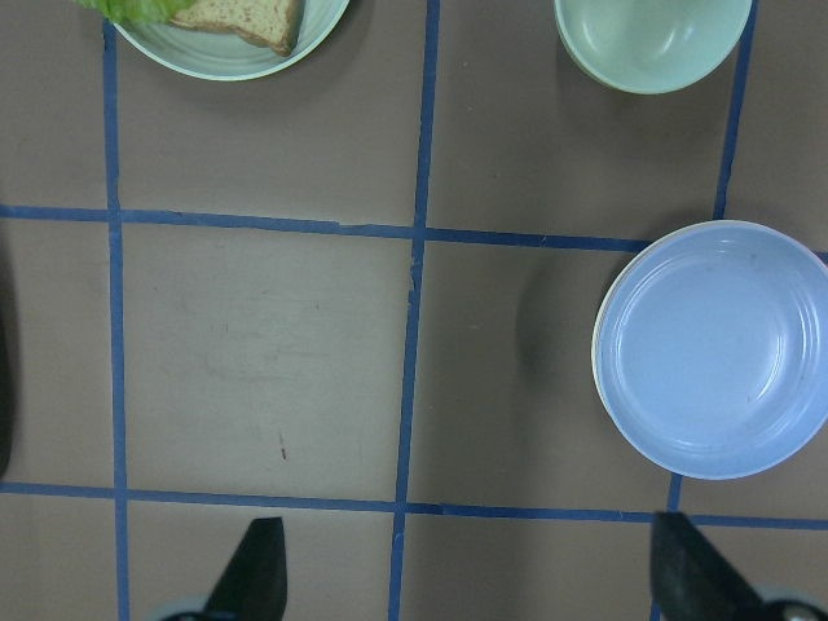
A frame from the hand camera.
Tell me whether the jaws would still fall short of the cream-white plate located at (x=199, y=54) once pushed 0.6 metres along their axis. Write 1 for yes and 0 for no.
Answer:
0
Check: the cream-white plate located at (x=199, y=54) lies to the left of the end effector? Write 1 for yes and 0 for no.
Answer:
1
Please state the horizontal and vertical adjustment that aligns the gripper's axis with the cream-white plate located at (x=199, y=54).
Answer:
0.177 metres left / 0.220 metres up
